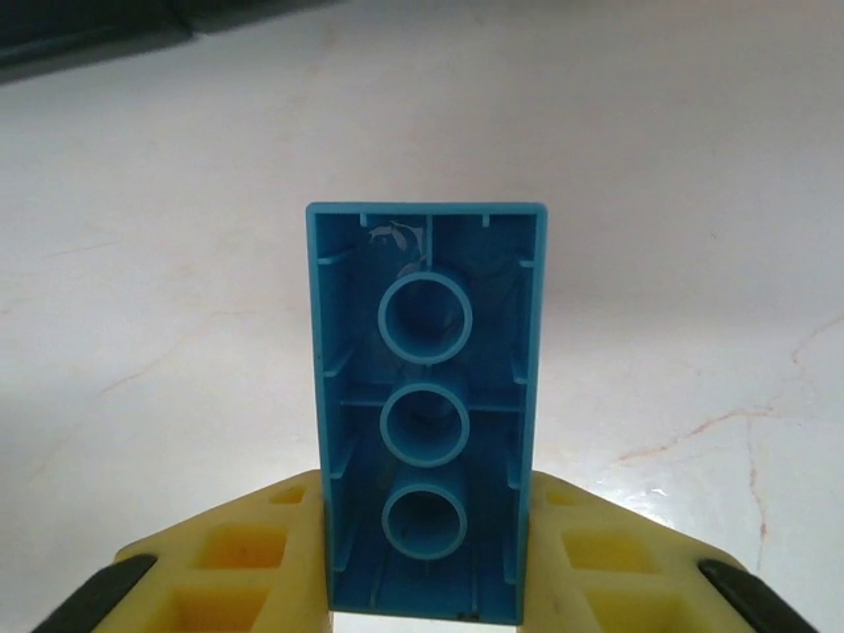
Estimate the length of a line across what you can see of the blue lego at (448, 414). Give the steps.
Real size ~ 3.2 cm
Opposite edges: (318, 414), (534, 414)
Size in pixels = 534 - 318 = 216 px
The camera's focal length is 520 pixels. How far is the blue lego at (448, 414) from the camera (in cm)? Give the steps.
Distance from the camera = focal length * real size / size in pixels = 520 * 3.2 / 216 = 7.7 cm
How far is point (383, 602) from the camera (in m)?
0.082
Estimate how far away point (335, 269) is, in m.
0.080
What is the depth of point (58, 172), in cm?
16.9
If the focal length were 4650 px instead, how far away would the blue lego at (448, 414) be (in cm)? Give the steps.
Distance from the camera = focal length * real size / size in pixels = 4650 * 3.2 / 216 = 68.9 cm
